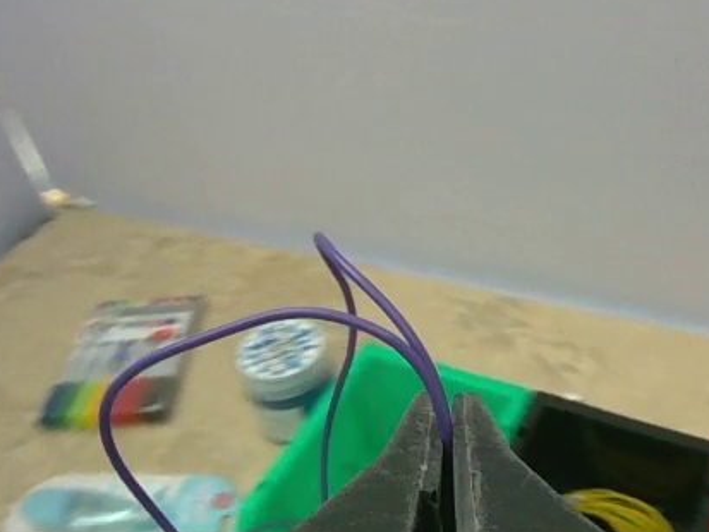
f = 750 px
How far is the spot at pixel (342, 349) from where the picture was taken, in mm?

615 millimeters

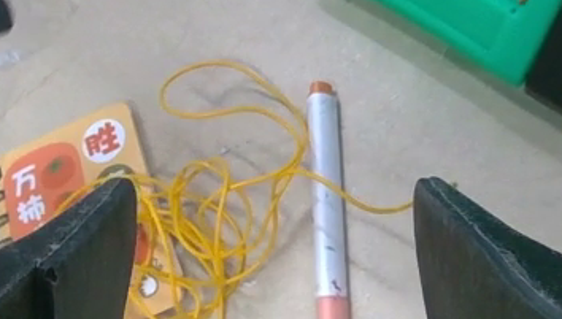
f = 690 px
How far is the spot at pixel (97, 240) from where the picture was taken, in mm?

116 millimeters

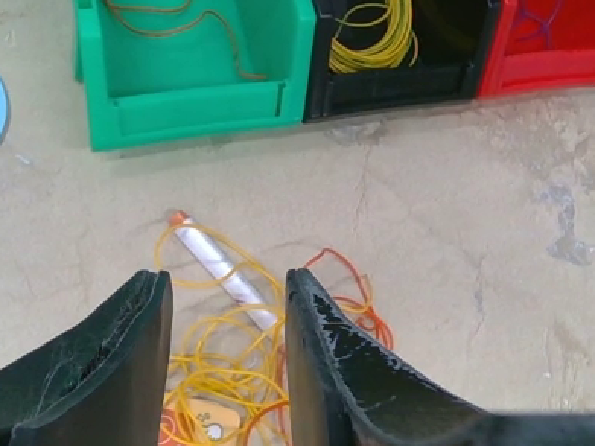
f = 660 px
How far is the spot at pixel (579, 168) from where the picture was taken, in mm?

474 millimeters

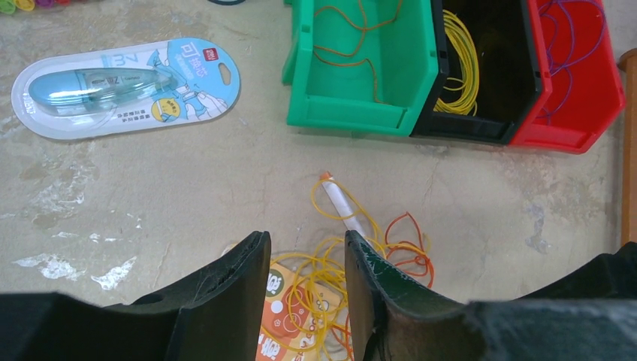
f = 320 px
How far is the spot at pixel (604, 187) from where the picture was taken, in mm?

425 millimeters

